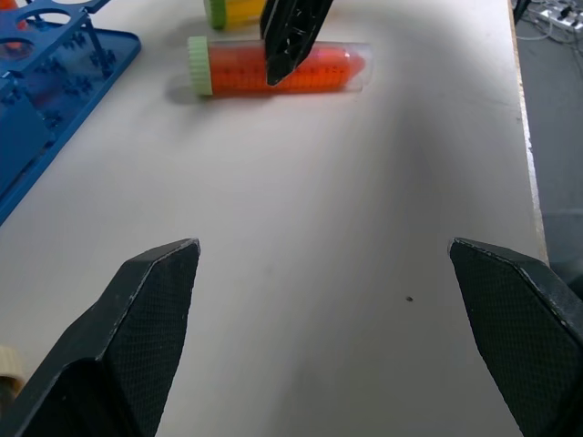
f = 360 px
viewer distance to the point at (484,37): 29 centimetres
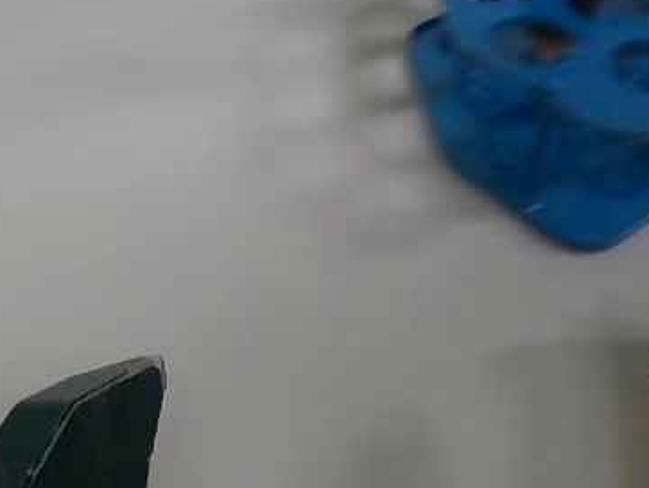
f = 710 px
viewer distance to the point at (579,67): 21 centimetres
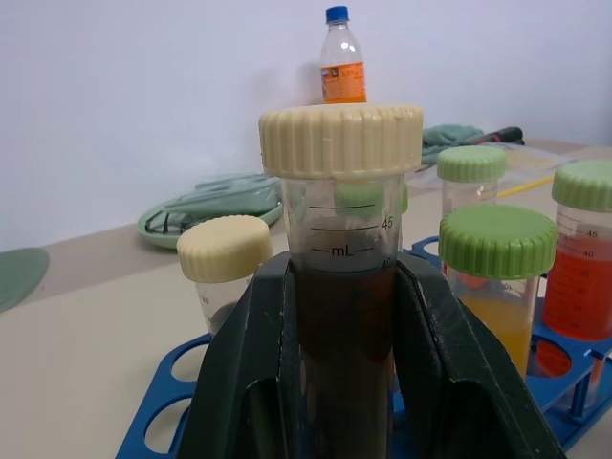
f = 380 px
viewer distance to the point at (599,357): 16 centimetres
